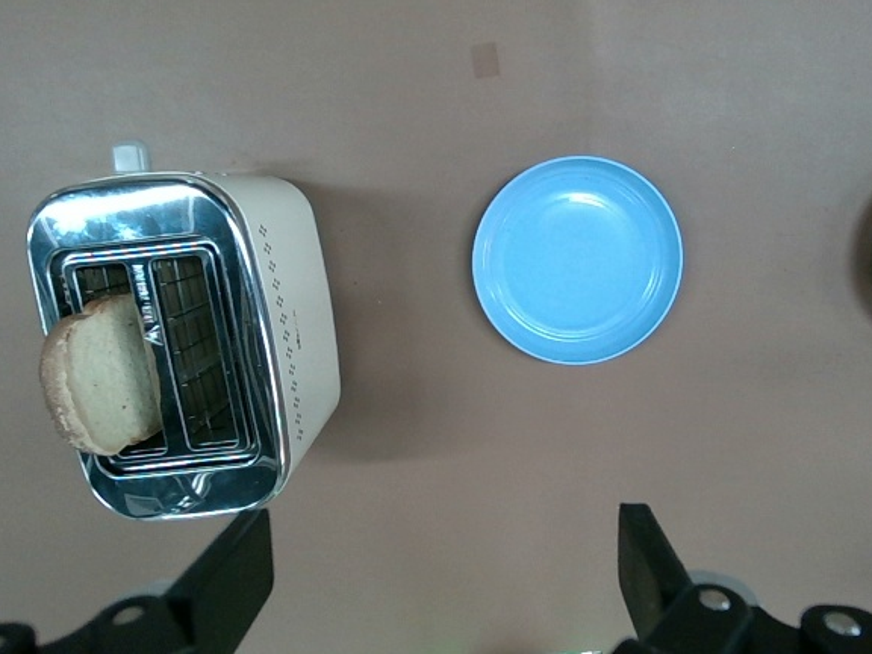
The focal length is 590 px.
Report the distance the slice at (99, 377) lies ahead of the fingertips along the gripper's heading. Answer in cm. 21.8 centimeters
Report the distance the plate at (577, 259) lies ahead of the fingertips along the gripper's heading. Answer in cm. 40.9 centimeters
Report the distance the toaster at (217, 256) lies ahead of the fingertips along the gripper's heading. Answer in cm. 23.3 centimeters
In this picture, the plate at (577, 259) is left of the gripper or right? Right
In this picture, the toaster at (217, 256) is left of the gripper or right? Left
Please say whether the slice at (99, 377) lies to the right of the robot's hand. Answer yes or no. No
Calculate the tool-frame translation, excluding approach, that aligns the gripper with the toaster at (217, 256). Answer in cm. 17.0 centimeters to the left, 6.9 centimeters up
